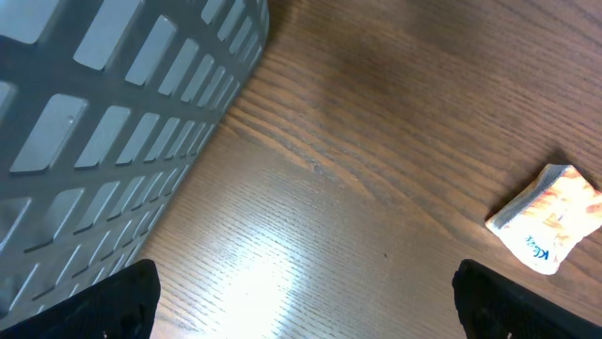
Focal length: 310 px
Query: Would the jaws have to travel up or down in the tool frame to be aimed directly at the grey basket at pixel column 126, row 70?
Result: Up
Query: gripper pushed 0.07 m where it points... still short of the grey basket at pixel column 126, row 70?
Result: No
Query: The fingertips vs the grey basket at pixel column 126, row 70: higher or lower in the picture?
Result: Lower
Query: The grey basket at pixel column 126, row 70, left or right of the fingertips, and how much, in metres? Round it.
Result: Left by 0.06 m
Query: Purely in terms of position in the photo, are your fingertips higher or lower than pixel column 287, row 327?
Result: Higher
